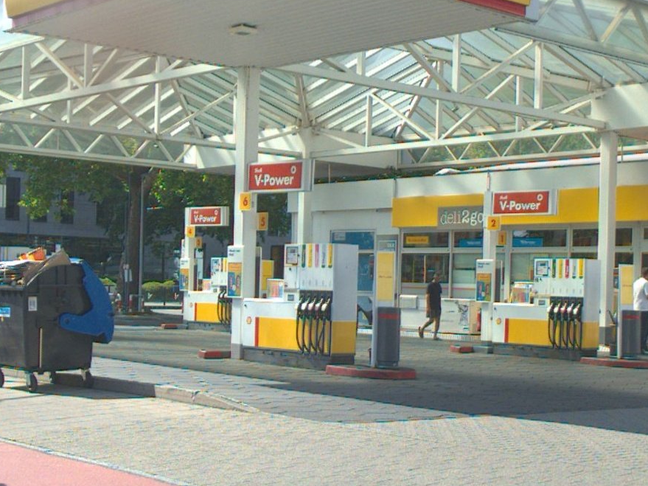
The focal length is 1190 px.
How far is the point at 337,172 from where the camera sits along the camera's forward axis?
40780 millimetres

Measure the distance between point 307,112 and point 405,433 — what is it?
25.3m

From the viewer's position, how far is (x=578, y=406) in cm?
1421

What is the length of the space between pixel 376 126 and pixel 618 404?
23.3m

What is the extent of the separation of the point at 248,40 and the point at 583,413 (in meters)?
8.49

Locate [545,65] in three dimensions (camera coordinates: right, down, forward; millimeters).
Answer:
(5242, -4019, 28481)

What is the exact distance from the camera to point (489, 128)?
36204 millimetres

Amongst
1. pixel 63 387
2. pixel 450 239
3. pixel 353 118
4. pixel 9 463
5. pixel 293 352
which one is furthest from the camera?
pixel 353 118

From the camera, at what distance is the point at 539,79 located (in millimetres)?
26789

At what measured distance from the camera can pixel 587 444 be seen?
1025 centimetres

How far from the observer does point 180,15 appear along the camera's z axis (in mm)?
17197

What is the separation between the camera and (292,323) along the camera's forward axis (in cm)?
1975

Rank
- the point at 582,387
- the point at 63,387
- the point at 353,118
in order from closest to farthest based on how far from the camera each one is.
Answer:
the point at 63,387 → the point at 582,387 → the point at 353,118

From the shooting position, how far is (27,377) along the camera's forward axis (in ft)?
45.3

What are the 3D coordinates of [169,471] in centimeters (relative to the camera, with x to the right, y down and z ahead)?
(-114, 161, 871)

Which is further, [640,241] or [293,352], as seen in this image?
[640,241]

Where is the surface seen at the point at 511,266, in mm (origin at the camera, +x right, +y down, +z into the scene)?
(5016, 603, 31905)

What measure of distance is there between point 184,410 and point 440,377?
7.00 meters

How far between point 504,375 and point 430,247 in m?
14.6

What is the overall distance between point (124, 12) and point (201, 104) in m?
19.6

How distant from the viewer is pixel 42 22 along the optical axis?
1766 cm

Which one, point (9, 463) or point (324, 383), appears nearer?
point (9, 463)

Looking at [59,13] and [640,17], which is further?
[640,17]
